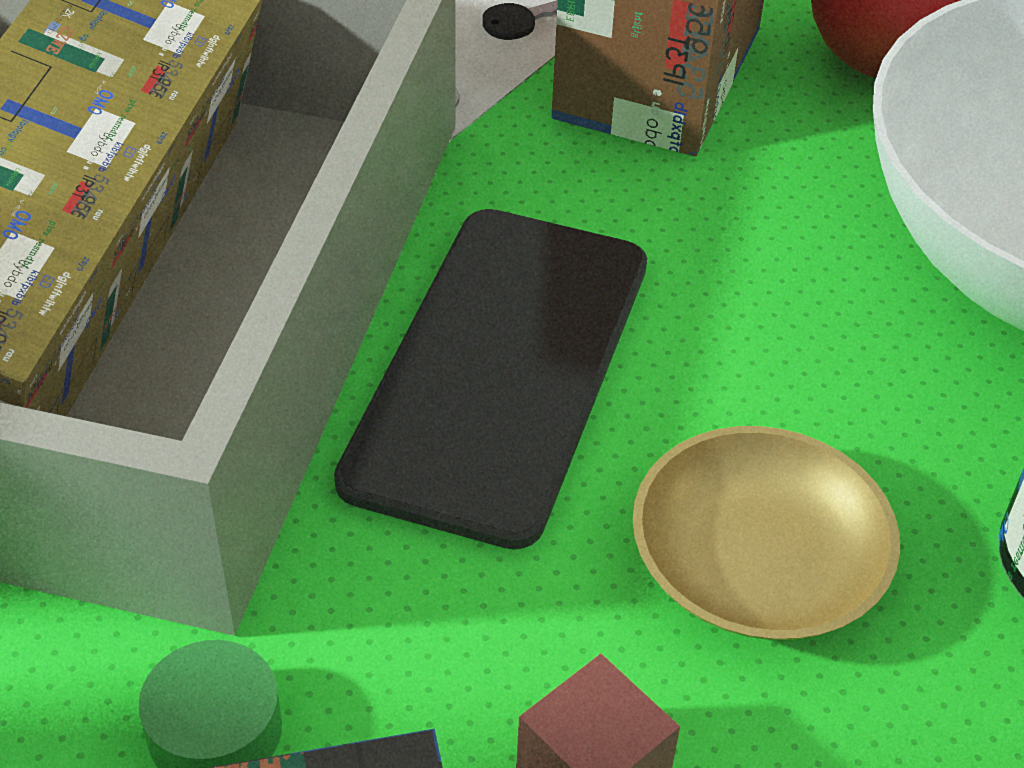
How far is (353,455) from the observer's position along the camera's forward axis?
21.57 inches

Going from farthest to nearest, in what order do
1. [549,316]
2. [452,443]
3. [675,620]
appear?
[549,316], [452,443], [675,620]

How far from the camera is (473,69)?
70.5cm

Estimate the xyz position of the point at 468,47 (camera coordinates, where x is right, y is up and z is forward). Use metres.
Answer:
(-0.019, 0.148, 0.716)

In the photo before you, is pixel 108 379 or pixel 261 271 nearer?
pixel 108 379

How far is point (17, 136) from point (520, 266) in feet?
0.609

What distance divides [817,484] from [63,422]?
24.4 centimetres

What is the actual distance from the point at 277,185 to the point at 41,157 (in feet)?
0.408

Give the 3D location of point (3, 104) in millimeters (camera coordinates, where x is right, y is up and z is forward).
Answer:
(-171, 94, 548)

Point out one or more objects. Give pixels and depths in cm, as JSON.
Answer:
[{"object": "cap", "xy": [210, 706], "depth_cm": 47.0}, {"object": "bowl", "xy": [766, 532], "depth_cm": 53.6}]

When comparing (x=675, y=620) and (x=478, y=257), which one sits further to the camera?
(x=478, y=257)

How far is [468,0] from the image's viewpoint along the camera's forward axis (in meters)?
0.740

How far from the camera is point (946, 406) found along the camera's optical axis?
0.581 m

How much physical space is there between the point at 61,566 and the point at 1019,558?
29.9 centimetres

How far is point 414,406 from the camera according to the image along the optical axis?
0.564 metres

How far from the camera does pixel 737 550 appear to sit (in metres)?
0.530

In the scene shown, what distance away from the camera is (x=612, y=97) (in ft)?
2.175

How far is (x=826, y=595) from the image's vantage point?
20.43 inches
